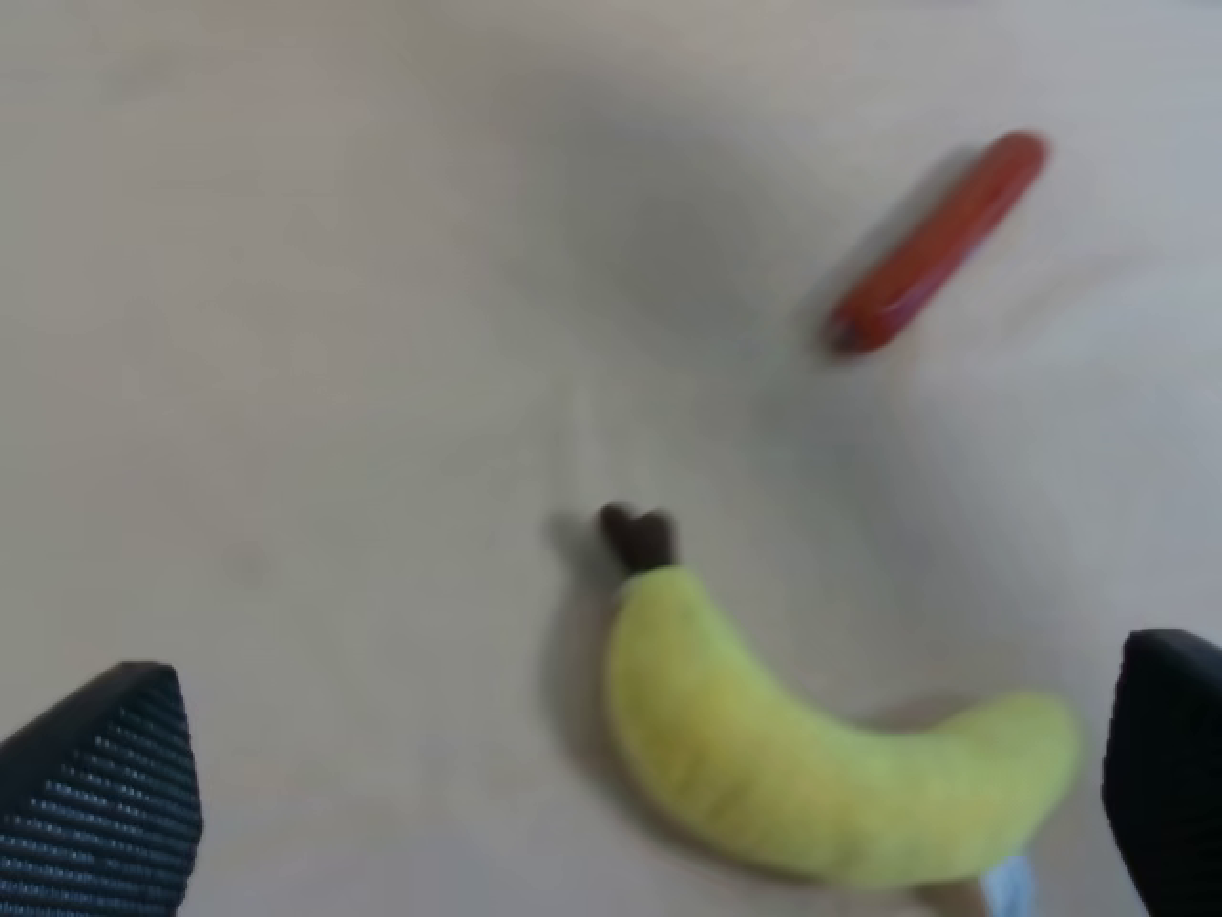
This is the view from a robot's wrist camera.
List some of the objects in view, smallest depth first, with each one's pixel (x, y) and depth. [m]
yellow plush banana: [758, 774]; 0.339 m
red sausage: [888, 298]; 0.479 m

